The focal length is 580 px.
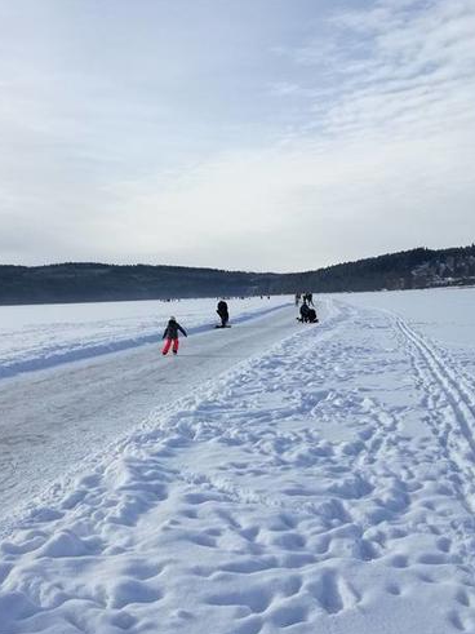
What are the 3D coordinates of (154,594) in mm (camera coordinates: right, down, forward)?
(-559, 1871, 3799)

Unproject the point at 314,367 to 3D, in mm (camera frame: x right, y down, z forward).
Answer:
(1906, 1281, 14333)

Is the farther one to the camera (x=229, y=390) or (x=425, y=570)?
(x=229, y=390)

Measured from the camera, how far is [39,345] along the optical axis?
2083 centimetres

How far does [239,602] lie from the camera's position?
3706 millimetres

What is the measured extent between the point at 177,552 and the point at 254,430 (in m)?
3.84

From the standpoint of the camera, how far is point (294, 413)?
366 inches

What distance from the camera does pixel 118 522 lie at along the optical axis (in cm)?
498

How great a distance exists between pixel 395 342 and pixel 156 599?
17.9 meters

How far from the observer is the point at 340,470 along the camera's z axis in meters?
6.38

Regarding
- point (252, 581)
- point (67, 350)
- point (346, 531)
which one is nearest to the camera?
point (252, 581)

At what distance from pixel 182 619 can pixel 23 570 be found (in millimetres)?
1323

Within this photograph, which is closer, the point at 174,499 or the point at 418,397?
the point at 174,499

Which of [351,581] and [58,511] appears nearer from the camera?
[351,581]

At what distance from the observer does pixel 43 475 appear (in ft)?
20.5

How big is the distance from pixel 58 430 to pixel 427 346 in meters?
13.9

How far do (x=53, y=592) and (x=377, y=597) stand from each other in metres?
2.15

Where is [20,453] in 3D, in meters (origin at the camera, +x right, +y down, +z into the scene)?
(-2.68, 1.70, 7.07)

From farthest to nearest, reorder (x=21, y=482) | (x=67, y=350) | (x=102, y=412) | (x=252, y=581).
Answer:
1. (x=67, y=350)
2. (x=102, y=412)
3. (x=21, y=482)
4. (x=252, y=581)

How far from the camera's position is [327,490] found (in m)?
5.75

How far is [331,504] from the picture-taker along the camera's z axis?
5369 mm

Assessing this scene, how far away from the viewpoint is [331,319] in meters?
35.5

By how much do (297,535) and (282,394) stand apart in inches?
240
